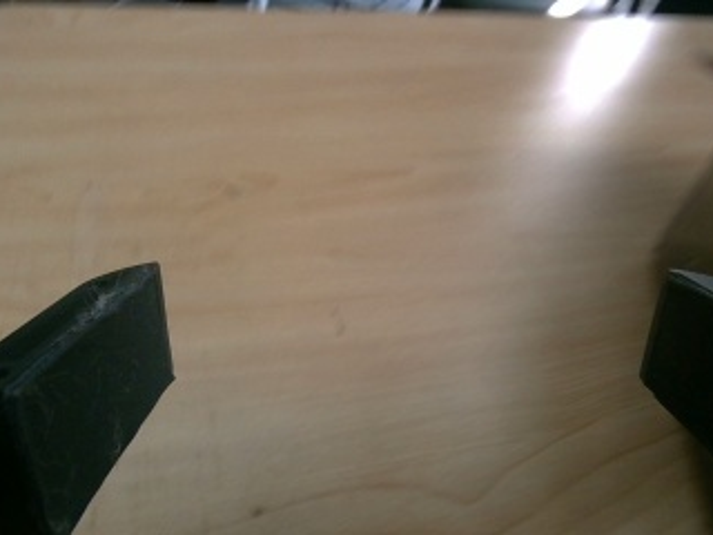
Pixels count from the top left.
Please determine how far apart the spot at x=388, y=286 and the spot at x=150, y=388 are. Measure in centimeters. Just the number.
13.3
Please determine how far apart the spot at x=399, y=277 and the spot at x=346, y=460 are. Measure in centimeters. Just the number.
8.1
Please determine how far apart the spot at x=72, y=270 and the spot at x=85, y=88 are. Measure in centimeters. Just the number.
13.4
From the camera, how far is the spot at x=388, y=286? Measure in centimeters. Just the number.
20.5
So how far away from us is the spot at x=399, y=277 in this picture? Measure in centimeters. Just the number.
20.9
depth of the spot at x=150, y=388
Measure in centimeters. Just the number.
8.3
